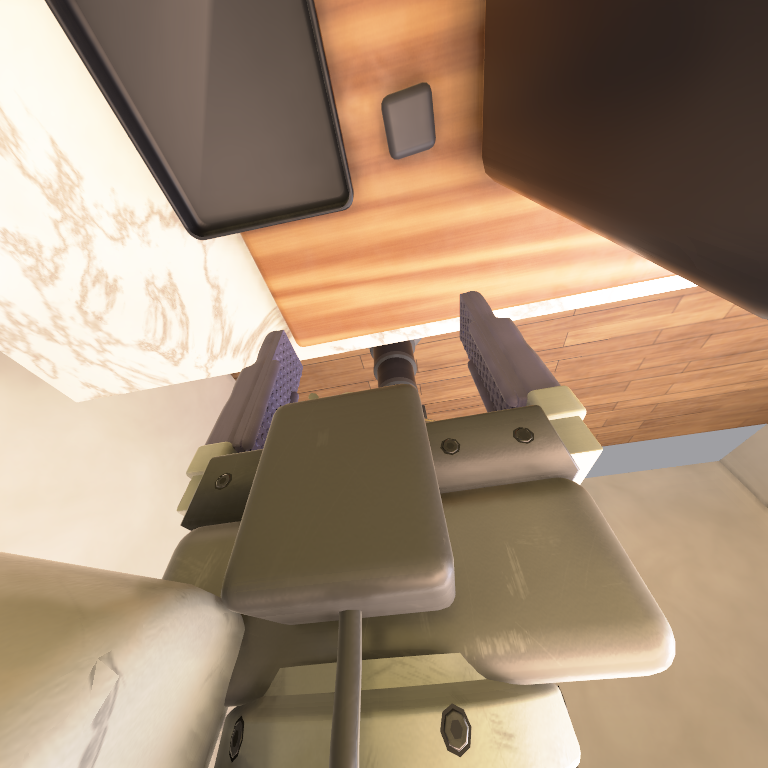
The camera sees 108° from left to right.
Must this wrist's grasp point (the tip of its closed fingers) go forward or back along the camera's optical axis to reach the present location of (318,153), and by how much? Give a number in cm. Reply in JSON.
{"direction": "forward", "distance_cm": 14.0}

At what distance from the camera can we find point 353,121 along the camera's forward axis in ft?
0.928

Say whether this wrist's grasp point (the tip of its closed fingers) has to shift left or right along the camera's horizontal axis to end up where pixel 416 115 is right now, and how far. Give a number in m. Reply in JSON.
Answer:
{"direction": "right", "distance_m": 0.037}

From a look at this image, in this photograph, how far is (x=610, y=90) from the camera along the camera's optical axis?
0.125 metres

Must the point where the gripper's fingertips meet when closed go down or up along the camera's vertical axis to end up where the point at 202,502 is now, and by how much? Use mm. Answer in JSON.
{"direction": "down", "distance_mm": 59}

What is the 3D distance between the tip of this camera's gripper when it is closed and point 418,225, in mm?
268

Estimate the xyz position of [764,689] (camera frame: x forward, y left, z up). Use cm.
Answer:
(185.6, -256.5, -205.9)

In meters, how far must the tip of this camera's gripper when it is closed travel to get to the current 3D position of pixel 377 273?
0.271

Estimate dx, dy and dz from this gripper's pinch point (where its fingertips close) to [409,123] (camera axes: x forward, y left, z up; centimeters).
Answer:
(11.7, -3.1, 22.9)

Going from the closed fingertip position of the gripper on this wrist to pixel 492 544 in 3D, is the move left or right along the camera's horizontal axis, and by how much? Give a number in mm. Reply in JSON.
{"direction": "right", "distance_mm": 26}

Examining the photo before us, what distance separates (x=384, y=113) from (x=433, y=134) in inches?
2.06

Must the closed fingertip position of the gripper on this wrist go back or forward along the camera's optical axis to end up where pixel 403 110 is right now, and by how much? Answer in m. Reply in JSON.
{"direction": "forward", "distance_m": 0.111}

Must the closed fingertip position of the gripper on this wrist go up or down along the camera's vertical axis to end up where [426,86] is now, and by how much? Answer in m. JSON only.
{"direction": "up", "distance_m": 0.249}

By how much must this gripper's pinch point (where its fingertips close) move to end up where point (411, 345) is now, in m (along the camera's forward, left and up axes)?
(0.807, -0.101, 0.106)

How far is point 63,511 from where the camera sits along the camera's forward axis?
0.831 meters

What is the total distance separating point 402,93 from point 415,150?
44 mm

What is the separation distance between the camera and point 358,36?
245 millimetres

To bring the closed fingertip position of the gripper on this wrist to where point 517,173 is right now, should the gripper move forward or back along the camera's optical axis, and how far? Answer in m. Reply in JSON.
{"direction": "forward", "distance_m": 0.066}

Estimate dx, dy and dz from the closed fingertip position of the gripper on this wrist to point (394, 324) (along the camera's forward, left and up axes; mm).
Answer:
(298, -23, 69)

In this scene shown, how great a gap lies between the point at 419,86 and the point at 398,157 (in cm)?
5.4
